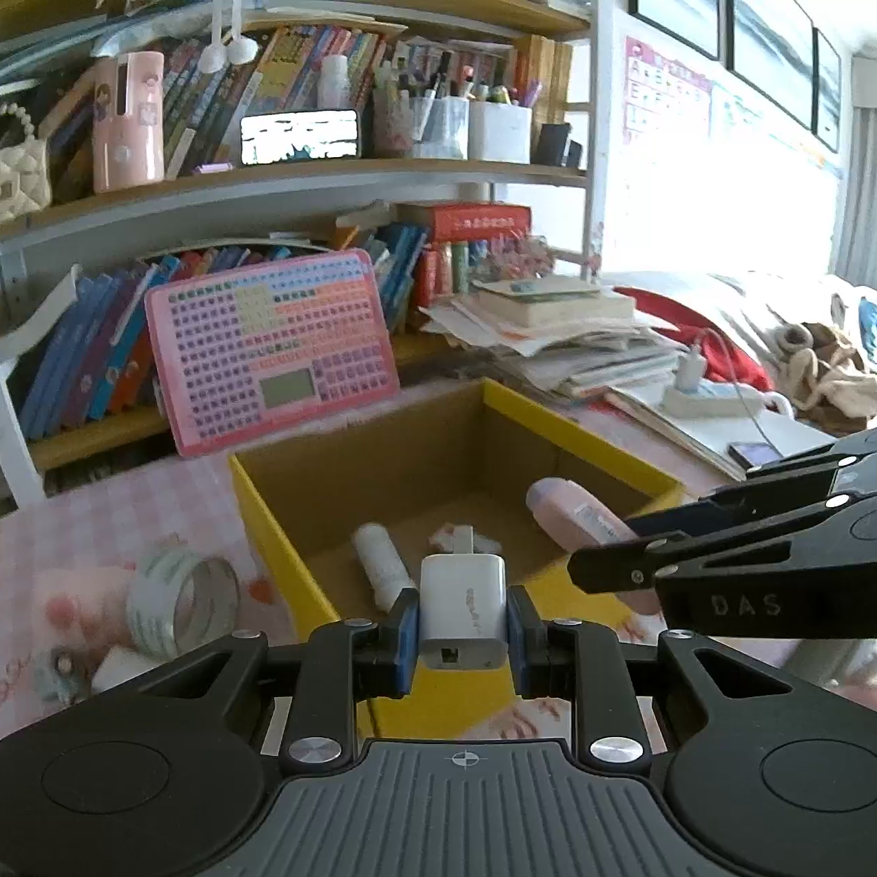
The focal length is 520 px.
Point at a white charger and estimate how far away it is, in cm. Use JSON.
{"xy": [464, 596], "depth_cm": 13.7}
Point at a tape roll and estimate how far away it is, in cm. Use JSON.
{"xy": [184, 603], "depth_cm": 29.3}
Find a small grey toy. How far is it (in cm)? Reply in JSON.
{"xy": [56, 679], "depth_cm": 23.3}
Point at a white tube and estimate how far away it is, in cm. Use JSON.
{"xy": [384, 559], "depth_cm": 38.2}
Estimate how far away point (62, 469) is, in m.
0.531
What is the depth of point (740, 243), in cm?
167.2
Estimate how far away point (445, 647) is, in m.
0.132
